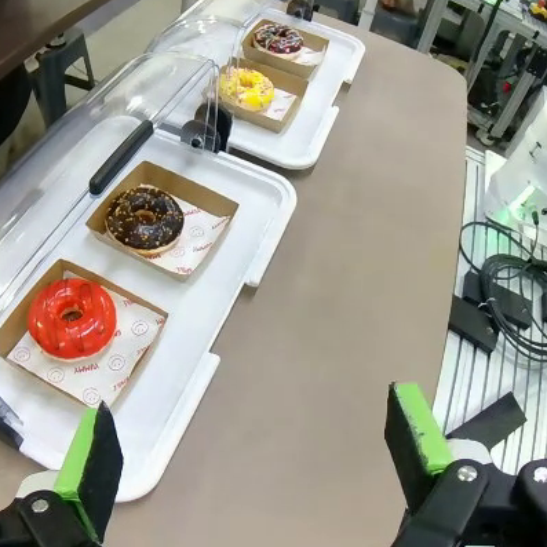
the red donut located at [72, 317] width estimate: 0.09 meters
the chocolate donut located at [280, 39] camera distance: 0.86 meters
